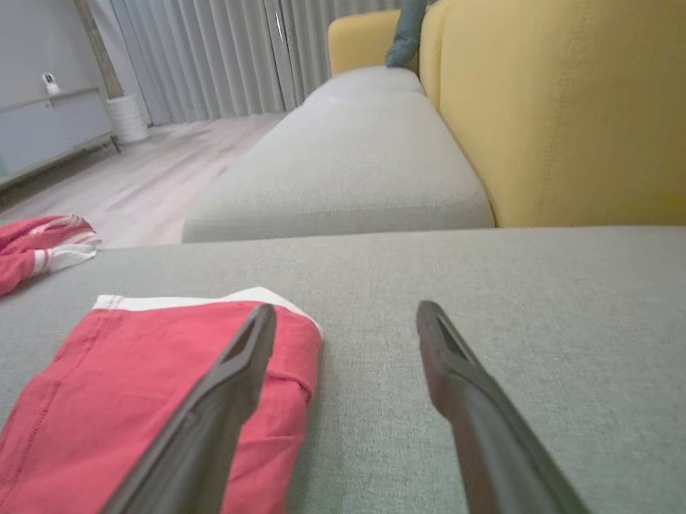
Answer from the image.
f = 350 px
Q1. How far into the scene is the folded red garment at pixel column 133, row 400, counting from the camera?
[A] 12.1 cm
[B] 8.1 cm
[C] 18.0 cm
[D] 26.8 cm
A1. [C]

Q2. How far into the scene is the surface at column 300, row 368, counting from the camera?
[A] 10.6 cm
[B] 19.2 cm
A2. [B]

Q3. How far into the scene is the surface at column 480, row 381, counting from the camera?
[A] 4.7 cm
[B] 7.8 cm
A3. [B]

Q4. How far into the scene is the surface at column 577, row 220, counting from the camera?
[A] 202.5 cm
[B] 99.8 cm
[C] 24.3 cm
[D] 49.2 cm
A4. [D]

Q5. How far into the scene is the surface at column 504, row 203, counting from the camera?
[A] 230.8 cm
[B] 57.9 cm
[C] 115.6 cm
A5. [B]

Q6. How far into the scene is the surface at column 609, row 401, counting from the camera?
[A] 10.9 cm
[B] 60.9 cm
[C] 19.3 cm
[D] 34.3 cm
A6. [C]

